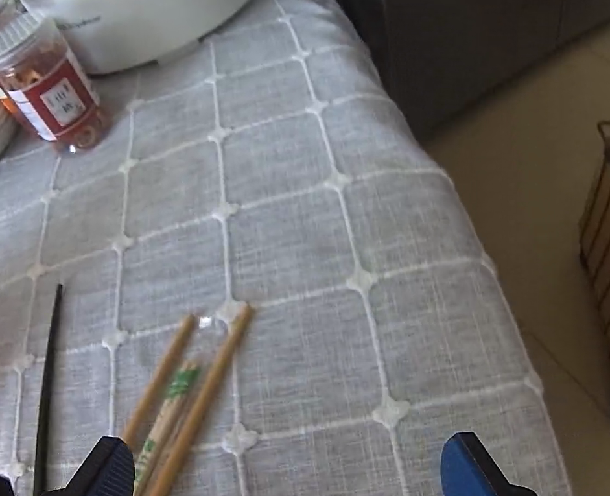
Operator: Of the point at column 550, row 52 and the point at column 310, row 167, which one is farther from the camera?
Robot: the point at column 550, row 52
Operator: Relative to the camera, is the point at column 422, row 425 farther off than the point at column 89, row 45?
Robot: no
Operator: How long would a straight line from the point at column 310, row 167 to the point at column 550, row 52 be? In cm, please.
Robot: 71.7 cm
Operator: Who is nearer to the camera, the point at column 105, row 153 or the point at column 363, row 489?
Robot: the point at column 363, row 489
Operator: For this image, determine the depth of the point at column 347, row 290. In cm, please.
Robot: 24.7 cm
